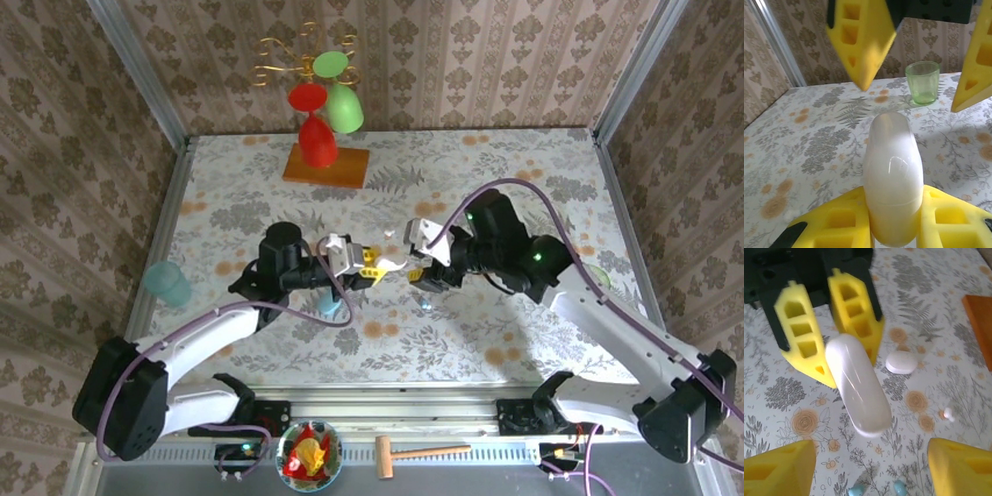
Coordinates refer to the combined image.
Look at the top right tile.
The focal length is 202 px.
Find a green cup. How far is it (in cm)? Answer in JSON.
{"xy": [922, 82], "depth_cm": 47.1}
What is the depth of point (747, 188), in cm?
40.2
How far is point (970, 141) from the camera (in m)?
0.40
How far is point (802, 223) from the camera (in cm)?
6.3
